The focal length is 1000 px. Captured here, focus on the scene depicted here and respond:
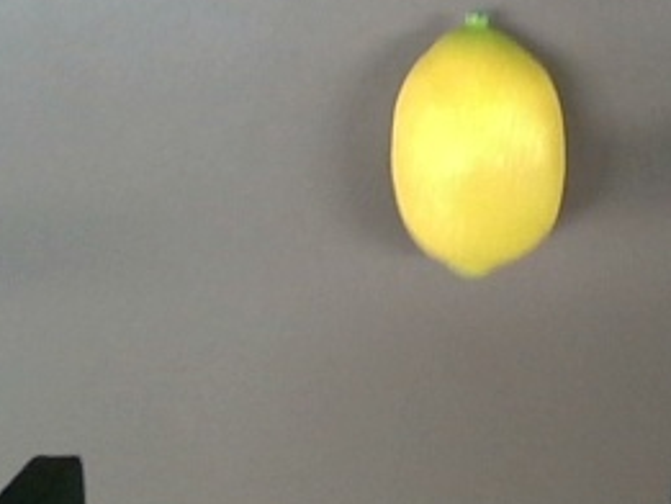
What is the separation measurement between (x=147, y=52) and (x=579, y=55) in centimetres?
16.8

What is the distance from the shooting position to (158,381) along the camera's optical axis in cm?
43.3

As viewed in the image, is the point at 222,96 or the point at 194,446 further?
the point at 194,446

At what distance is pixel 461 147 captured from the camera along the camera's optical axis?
1.090ft

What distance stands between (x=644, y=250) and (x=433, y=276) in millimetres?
86

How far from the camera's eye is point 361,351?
42.0 cm

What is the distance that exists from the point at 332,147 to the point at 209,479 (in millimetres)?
155

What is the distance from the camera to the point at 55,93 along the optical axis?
39.9 cm

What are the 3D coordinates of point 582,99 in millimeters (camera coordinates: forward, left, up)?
(378, -96, 60)

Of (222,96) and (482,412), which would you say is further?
(482,412)

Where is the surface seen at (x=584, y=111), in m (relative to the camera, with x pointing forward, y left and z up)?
(0.380, -0.098, 0.055)

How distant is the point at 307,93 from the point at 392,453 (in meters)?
0.157

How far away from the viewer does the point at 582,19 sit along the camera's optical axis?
0.369 metres

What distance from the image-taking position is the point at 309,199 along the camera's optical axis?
0.402 meters

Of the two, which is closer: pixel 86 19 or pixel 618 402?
pixel 86 19

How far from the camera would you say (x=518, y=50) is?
0.350m

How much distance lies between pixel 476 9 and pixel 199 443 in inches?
8.49

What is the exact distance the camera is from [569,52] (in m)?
0.373

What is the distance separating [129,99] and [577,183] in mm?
179

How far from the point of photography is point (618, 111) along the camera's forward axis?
0.378 metres

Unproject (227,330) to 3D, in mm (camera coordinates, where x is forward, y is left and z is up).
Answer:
(423, 43, -31)
